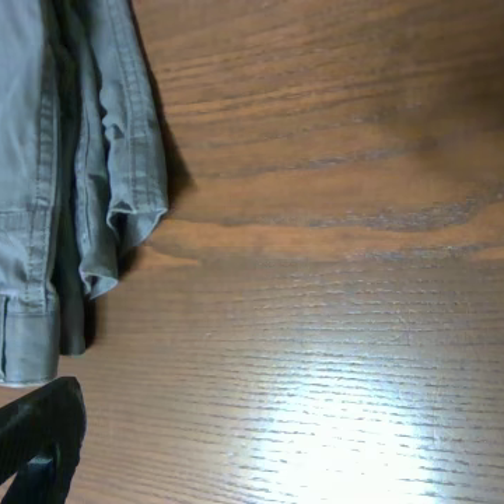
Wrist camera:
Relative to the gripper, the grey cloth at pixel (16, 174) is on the left.
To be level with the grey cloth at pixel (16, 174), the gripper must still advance 19.4cm.
